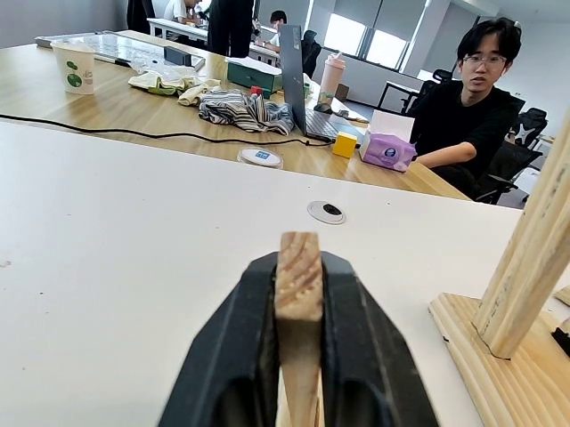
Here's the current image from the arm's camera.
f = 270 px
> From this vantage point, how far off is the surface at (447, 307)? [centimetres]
26.4 cm
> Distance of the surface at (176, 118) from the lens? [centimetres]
59.0 cm
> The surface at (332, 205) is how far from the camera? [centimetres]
42.2 cm
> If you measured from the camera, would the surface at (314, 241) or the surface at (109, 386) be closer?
The surface at (314, 241)
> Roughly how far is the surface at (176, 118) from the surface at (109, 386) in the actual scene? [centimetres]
57.0 cm
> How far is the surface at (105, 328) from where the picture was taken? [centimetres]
18.6 cm
